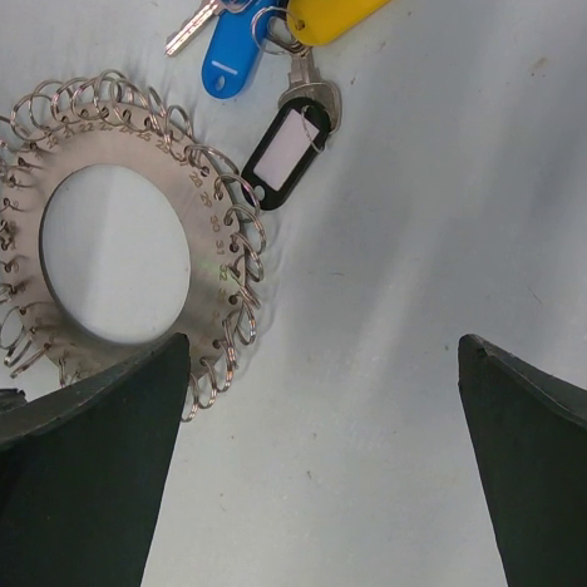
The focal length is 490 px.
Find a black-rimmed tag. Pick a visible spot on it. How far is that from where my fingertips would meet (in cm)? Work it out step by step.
Where the fingertips would meet: pixel (321, 345), depth ≈ 14.9 cm
Black-rimmed tag: pixel (299, 132), depth ≈ 19.2 cm
Forward = object depth - fingertip depth = 19.2 - 14.9 = 4.3 cm
Right of the fingertips ≈ -0.9 cm
Down from the fingertips ≈ -7.8 cm
Straight-line distance = √(forward² + right² + down²) = √(4.3² + (-0.9)² + (-7.8)²) = 9.0 cm
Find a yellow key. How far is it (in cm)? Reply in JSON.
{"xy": [324, 10], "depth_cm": 17.4}
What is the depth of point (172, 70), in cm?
20.4
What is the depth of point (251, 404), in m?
0.22
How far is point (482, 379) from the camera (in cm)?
12.7
